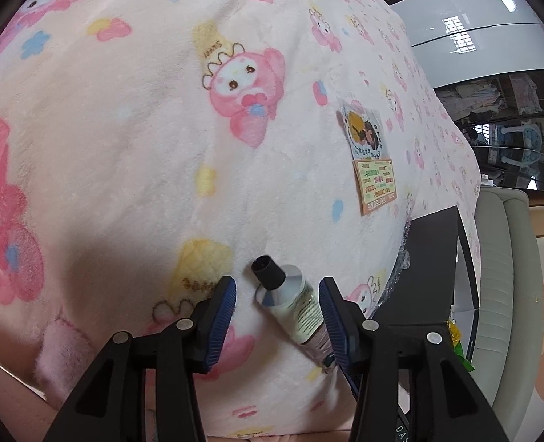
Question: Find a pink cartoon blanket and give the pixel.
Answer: 131,152

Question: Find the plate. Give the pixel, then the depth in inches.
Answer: No plate in this image.

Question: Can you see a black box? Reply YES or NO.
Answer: YES.

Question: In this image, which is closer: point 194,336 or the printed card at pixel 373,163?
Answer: Point 194,336.

